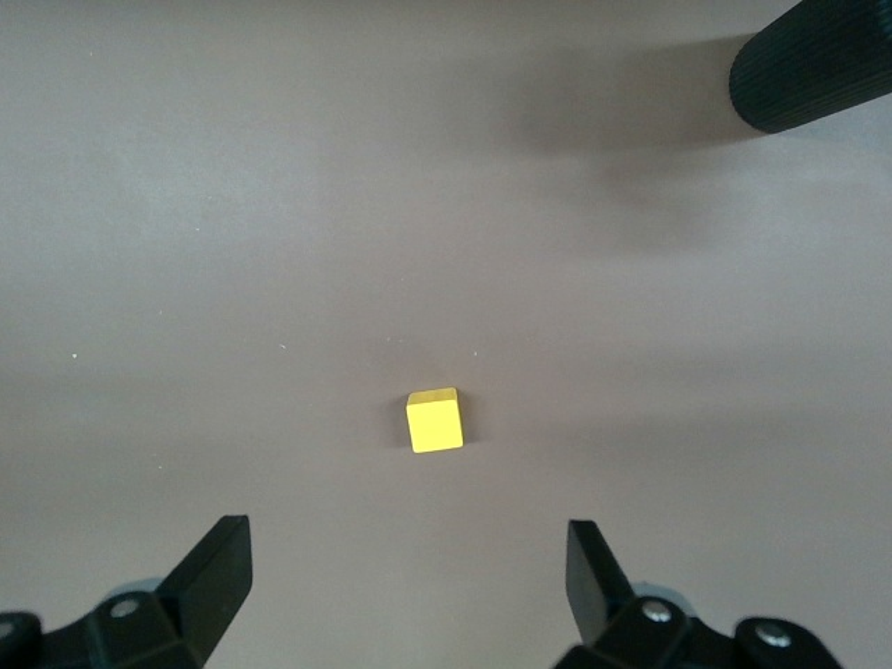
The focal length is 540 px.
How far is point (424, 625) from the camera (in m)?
0.615
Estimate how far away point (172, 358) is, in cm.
56.3
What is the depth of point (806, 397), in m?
0.566
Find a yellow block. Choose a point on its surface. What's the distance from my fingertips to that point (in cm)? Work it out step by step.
Where the fingertips would meet: pixel (413, 533), depth ≈ 16.4 cm
Yellow block: pixel (432, 410), depth ≈ 51.8 cm
Ahead = object depth - fingertip depth = 51.8 - 16.4 = 35.4 cm
Right of the fingertips ≈ -0.5 cm
Down from the fingertips ≈ 1.1 cm
Straight-line distance = sqrt(ahead^2 + right^2 + down^2) = sqrt(35.4^2 + (-0.5)^2 + 1.1^2) = 35.4 cm
